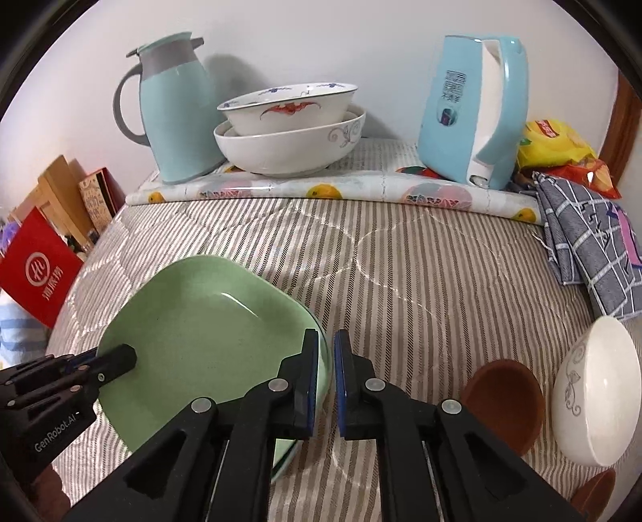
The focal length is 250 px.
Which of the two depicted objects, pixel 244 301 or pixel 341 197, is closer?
pixel 244 301

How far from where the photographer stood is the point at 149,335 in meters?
0.141

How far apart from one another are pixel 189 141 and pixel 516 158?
0.478m

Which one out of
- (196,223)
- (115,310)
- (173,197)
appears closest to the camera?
(115,310)

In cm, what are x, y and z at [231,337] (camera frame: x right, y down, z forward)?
(-6.3, 4.2, 15.1)

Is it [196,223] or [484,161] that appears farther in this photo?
[196,223]

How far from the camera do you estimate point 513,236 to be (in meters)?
0.225

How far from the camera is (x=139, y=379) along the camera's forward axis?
0.124m

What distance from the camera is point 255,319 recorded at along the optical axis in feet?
0.512

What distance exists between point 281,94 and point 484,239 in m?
0.352

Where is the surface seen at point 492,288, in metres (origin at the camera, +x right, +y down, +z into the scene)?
(0.151, 0.014, 0.188)

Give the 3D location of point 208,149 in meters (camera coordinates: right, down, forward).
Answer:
(-0.178, -0.188, 0.309)

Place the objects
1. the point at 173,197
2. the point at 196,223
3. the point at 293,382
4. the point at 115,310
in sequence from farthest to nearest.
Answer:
the point at 173,197, the point at 196,223, the point at 115,310, the point at 293,382

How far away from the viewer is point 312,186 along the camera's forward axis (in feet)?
0.828

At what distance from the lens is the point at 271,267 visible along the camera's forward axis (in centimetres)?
21.7

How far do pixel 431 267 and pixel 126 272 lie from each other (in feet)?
1.097

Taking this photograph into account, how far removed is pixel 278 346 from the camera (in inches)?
5.75

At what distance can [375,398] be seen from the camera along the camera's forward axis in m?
0.070

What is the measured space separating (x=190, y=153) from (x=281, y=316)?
0.996 feet

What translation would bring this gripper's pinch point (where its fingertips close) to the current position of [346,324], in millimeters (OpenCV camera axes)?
(14, 1, 51)

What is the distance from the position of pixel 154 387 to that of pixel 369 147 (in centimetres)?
39.6

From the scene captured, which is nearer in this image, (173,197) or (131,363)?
(131,363)

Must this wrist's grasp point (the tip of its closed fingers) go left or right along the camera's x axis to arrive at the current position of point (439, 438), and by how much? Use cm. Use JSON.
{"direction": "right", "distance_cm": 3.2}

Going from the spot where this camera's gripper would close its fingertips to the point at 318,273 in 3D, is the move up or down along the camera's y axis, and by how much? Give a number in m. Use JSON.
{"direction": "up", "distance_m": 0.036}

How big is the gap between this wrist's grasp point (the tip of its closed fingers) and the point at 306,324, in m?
0.017

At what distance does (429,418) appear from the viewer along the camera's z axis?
0.205 ft

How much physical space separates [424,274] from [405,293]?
0.028 m
